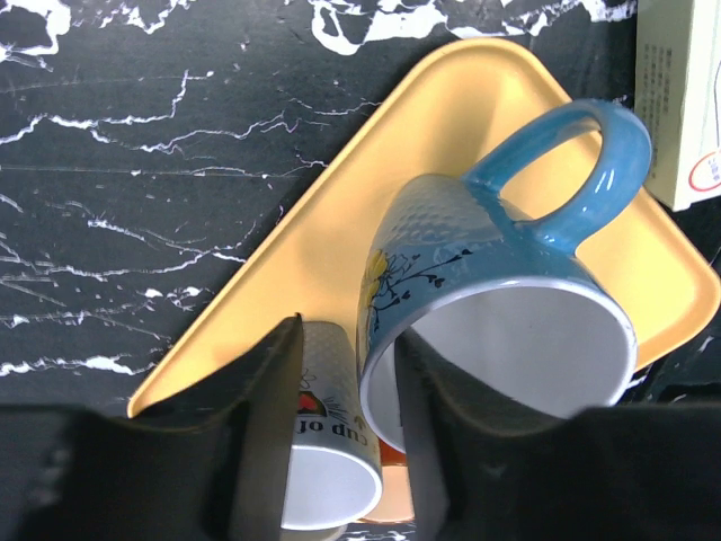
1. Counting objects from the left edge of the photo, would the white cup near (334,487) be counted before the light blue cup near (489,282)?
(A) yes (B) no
(A) yes
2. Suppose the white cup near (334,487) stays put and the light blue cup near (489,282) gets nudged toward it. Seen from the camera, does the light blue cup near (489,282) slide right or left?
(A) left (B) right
(A) left
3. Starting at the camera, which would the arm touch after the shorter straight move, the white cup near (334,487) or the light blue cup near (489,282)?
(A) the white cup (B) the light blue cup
(B) the light blue cup
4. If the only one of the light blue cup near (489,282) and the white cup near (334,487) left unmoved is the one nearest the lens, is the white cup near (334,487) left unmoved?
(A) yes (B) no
(B) no
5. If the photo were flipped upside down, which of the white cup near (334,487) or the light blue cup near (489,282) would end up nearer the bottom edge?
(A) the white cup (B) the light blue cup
(B) the light blue cup
